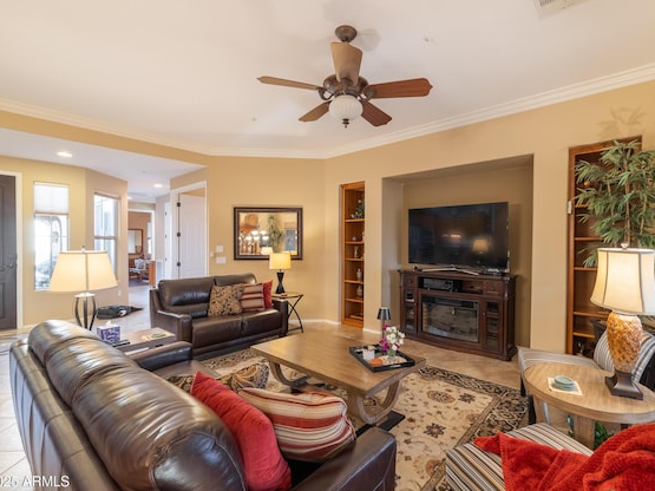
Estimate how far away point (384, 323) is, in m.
2.643
